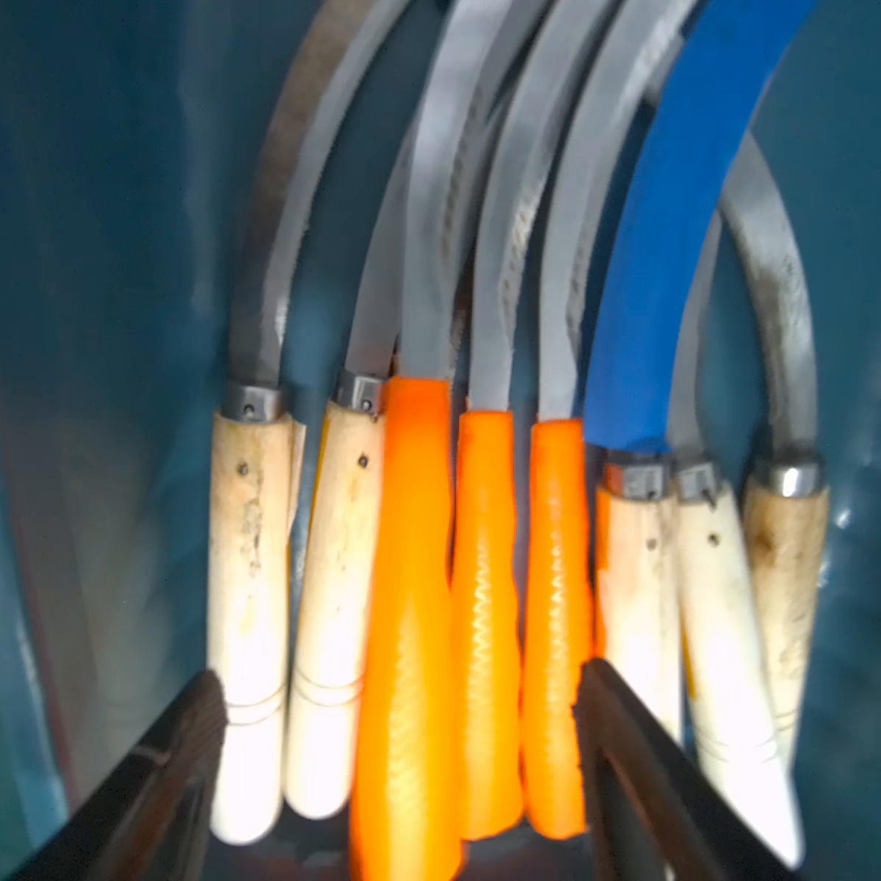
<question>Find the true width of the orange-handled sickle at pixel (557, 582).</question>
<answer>0.7 in</answer>
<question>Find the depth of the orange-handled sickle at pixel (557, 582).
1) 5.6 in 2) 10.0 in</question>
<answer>1</answer>
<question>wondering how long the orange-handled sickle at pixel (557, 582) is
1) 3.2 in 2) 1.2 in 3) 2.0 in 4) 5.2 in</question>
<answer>4</answer>
